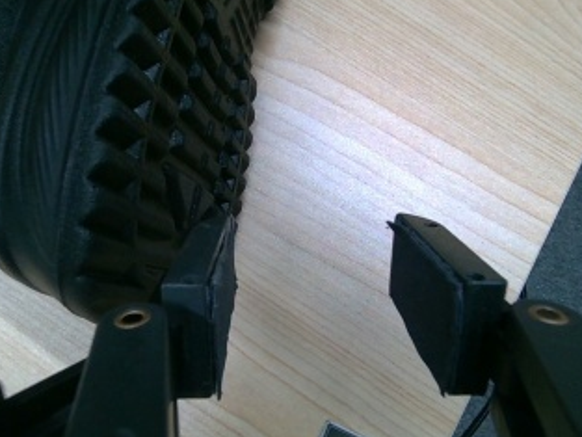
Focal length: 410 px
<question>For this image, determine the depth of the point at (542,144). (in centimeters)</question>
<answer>18.3 cm.</answer>
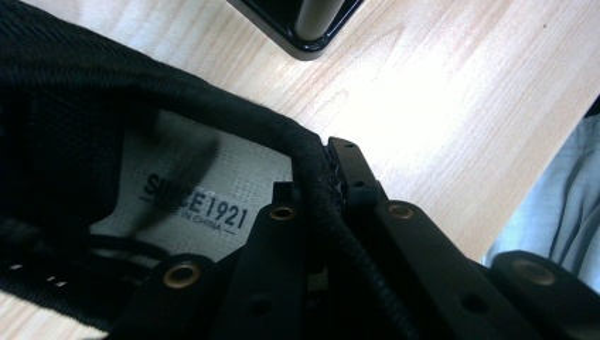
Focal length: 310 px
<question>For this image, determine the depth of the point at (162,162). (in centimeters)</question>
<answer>14.5 cm.</answer>
